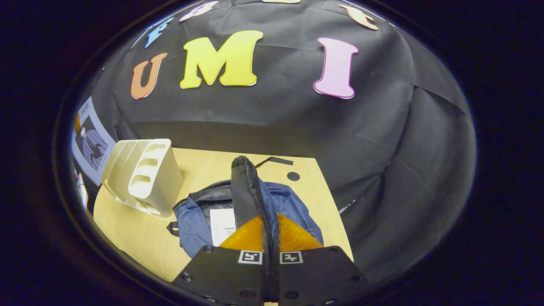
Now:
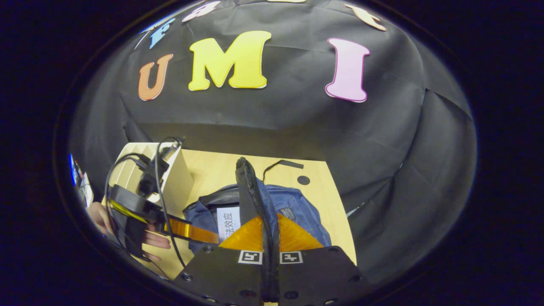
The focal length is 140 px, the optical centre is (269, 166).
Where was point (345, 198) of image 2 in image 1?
[336, 194]
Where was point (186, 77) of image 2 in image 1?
[178, 75]
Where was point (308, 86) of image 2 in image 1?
[297, 83]
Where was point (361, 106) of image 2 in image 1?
[349, 102]
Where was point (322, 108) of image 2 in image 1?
[310, 105]
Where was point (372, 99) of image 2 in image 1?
[359, 95]
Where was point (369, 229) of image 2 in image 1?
[362, 226]
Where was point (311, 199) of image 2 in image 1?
[302, 196]
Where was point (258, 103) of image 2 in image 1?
[248, 100]
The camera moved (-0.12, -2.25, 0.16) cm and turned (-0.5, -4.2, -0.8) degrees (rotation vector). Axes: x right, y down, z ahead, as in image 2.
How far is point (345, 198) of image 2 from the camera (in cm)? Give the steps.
Same point in image 1: (336, 194)
Lens distortion: too large to triangulate
Depth by eye ~ 74.1 cm
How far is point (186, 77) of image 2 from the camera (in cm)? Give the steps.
Same point in image 1: (178, 75)
Lens distortion: too large to triangulate
Depth by eye ~ 42.3 cm
